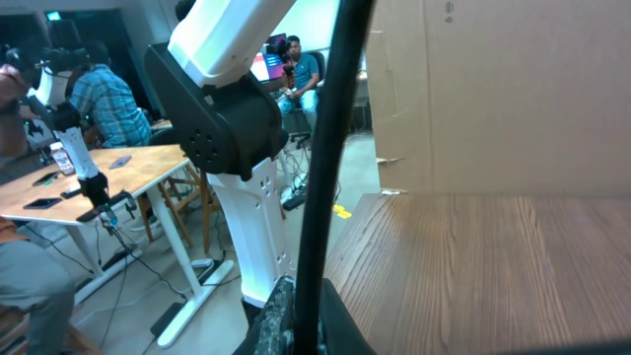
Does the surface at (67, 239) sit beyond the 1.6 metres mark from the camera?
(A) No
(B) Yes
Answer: (B)
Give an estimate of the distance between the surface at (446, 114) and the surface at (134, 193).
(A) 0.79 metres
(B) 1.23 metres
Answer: (B)
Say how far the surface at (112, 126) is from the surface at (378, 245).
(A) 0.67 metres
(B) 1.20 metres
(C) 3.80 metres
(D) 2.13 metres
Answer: (D)
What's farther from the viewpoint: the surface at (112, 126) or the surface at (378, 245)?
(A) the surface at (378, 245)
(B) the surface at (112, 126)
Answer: (B)
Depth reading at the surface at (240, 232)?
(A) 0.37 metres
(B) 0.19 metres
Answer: (A)
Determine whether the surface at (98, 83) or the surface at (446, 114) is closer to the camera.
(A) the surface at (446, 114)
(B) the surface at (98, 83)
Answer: (A)
